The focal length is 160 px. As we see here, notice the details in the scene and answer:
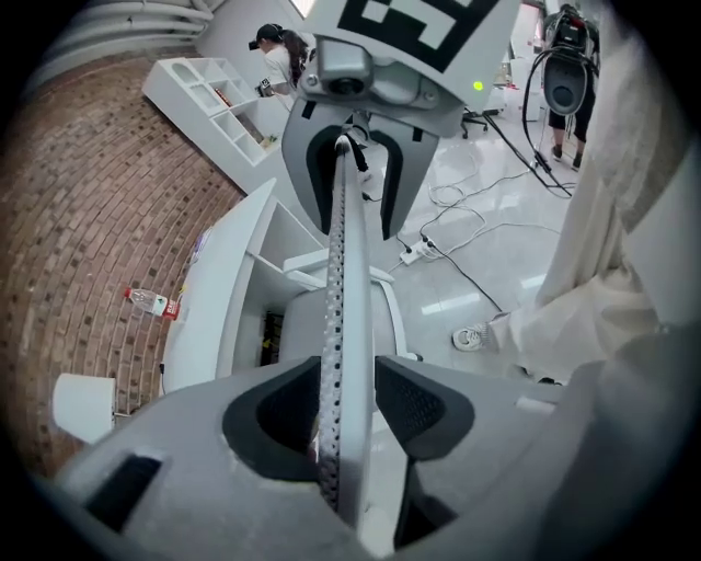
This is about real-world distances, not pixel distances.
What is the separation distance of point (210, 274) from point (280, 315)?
0.71m

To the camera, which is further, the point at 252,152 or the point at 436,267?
the point at 252,152

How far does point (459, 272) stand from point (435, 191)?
728mm

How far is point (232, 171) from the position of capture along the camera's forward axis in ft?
3.39

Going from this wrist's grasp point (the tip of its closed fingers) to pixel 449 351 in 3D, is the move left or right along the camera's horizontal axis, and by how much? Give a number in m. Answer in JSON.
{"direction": "right", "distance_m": 0.471}

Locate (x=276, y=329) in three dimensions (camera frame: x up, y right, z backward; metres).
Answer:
(-0.391, -0.562, -1.156)

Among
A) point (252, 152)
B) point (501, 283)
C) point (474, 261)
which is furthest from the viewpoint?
point (252, 152)

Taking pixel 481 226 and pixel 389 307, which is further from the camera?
pixel 481 226

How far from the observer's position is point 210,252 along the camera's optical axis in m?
0.59

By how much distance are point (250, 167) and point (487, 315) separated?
1.85 metres

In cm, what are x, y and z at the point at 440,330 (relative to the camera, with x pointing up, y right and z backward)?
(-27.0, 45.7, -76.3)

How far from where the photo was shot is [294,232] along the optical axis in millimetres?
845

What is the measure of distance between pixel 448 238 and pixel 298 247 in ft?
3.05

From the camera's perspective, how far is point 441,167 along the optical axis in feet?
4.03

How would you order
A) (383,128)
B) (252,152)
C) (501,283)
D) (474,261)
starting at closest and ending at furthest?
(383,128)
(501,283)
(474,261)
(252,152)

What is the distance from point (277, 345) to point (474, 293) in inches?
52.05

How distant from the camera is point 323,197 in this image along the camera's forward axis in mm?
125

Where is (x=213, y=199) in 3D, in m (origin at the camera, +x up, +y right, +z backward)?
(0.587, -1.043, -0.968)

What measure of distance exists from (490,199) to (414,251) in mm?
717

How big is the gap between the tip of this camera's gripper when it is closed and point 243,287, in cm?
48.2

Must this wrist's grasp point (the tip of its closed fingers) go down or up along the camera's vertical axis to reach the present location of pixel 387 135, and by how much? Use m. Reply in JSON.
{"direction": "up", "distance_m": 0.148}

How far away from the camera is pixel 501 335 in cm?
61.1

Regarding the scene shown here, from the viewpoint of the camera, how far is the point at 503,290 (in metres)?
0.69

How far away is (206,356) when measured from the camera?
0.30 m

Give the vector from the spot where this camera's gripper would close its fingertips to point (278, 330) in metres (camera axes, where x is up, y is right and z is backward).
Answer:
(-0.342, -0.548, -1.036)

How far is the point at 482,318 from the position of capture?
2.274 ft
